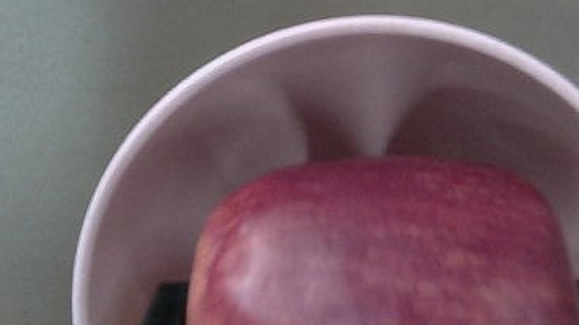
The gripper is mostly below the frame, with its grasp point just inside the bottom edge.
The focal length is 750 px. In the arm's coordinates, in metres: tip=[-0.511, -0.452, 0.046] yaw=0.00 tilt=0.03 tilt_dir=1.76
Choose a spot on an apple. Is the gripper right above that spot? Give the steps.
Apple: at (387, 320)
Where the gripper would land: (370, 319)
Error right in the image ≈ 0.001 m
Error up in the image ≈ 0.016 m
Image right, in the arm's axes = (cos(yaw), sin(yaw)) = (cos(0.00), sin(0.00)) = (1.000, 0.000)
Image up, in the arm's axes = (-sin(yaw), cos(yaw)) = (0.000, 1.000)
Move = error right × image right + error up × image up = 0.001 × (1.000, 0.000) + 0.016 × (0.000, 1.000) = (0.001, 0.016) m
Target = tip + move = (-0.511, -0.452) + (0.001, 0.016) = (-0.510, -0.436) m
Length of the move = √(0.001² + 0.016²) = 0.016 m
Lined up (within 0.02 m)? 0.016 < 0.02, so yes
